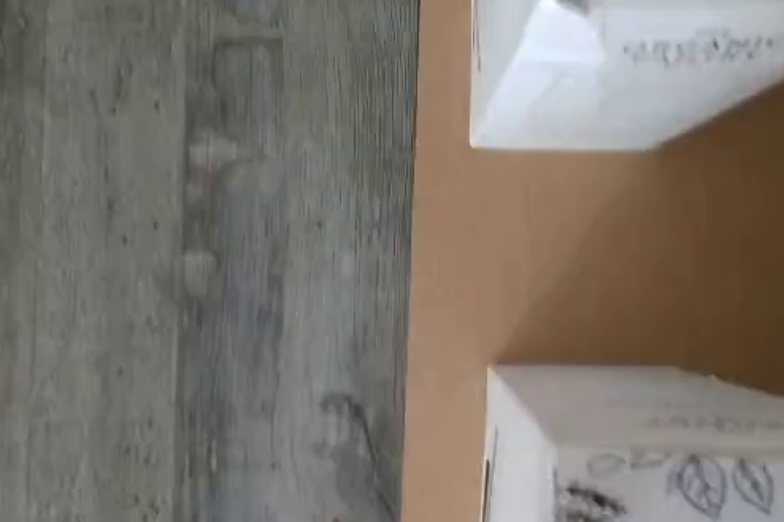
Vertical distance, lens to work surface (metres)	0.331
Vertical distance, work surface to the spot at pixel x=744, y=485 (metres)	0.186
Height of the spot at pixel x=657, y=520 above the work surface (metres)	0.185
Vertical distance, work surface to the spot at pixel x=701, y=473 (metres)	0.185
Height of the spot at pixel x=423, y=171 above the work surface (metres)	0.000
